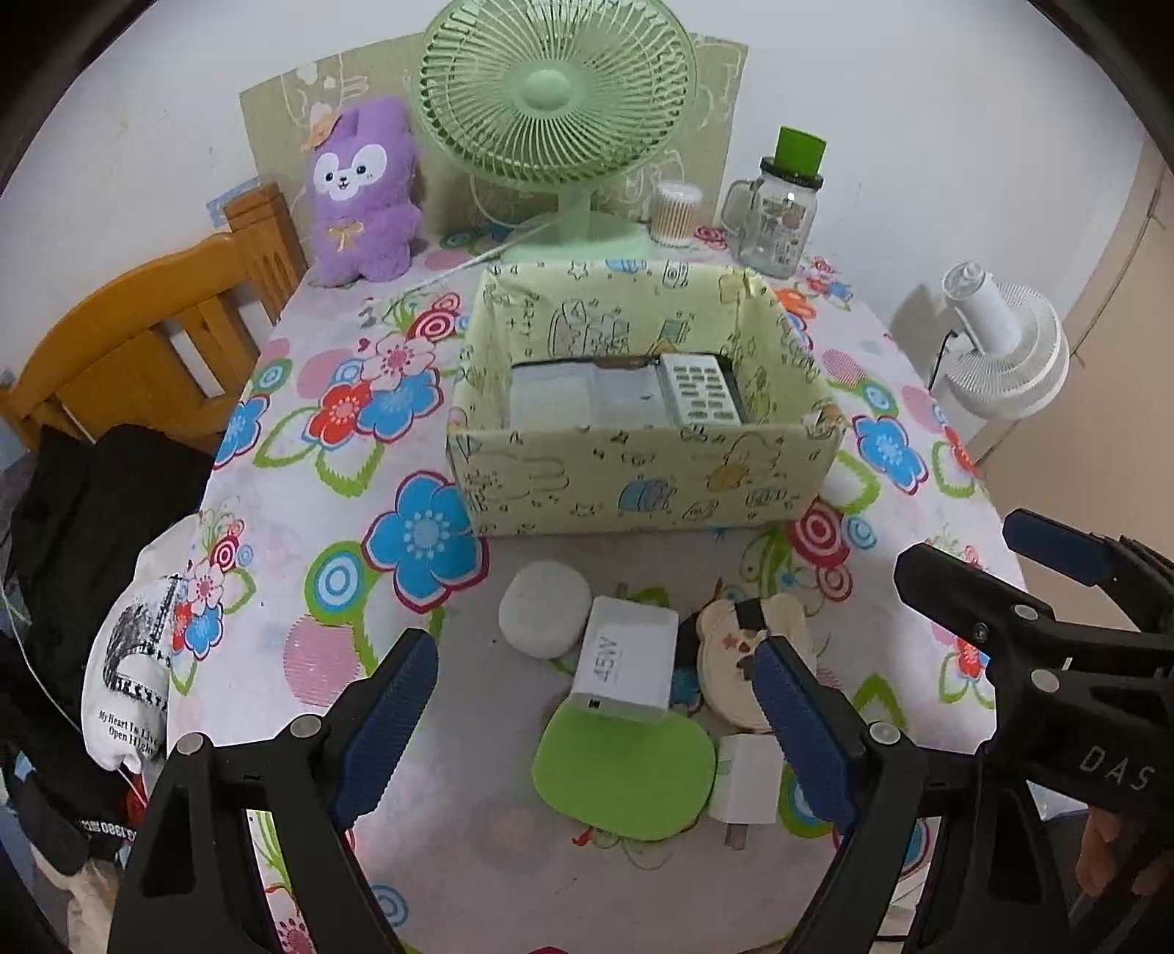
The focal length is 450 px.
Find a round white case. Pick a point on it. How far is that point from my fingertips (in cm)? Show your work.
Where the fingertips would meet: pixel (590, 629), depth ≈ 13.1 cm
Round white case: pixel (545, 607), depth ≈ 23.5 cm
Forward = object depth - fingertip depth = 23.5 - 13.1 = 10.4 cm
Right of the fingertips ≈ -2.4 cm
Down from the fingertips ≈ 1.6 cm
Distance = sqrt(forward^2 + right^2 + down^2) = sqrt(10.4^2 + (-2.4)^2 + 1.6^2) = 10.8 cm
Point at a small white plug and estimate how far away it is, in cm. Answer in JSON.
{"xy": [745, 781], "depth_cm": 17.5}
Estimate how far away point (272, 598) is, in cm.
24.0
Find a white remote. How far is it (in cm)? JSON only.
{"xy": [700, 388], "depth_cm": 30.2}
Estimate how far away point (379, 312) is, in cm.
38.4
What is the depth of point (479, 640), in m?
0.239
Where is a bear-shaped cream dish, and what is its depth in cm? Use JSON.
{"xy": [734, 646], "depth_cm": 22.8}
